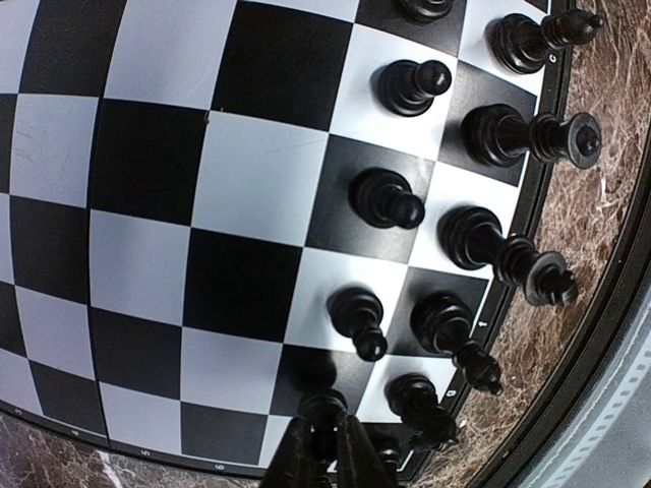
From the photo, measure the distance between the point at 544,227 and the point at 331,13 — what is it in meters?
0.11

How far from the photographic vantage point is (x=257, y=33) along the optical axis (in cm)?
7.8

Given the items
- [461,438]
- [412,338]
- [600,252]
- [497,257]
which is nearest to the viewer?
[497,257]

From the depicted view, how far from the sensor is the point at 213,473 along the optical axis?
121 millimetres

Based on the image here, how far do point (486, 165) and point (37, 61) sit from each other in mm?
140

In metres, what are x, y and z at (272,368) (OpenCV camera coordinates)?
(-0.014, 0.039, 0.107)

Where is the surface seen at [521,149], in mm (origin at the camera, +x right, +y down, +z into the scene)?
(54, -25, 79)

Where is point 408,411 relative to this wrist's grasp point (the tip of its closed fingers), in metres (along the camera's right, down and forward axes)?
(0.028, 0.001, 0.011)

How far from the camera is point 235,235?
93mm

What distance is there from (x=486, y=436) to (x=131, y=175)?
20.4cm

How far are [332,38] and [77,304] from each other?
11.0 cm

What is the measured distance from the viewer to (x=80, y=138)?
7.9 cm

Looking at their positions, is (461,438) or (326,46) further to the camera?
(461,438)

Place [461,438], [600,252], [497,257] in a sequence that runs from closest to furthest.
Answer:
[497,257] → [600,252] → [461,438]

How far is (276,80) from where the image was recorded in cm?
8.2

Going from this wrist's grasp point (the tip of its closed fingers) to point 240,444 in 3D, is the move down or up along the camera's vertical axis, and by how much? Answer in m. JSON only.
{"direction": "down", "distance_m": 0.022}

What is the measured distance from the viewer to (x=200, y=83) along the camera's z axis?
3.15 inches

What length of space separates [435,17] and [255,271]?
0.287ft

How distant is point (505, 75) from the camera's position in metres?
0.09

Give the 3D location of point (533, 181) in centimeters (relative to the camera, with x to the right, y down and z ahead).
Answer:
(7.1, -2.1, 9.9)

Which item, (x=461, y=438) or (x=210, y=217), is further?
(x=461, y=438)

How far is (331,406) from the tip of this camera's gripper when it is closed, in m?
0.008

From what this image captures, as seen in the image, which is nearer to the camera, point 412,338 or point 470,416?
point 412,338

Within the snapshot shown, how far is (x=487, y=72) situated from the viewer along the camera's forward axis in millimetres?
87

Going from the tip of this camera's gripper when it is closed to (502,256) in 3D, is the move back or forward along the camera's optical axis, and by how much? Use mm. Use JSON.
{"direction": "back", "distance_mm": 17}

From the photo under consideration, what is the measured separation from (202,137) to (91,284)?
0.187ft

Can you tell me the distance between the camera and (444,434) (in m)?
0.09
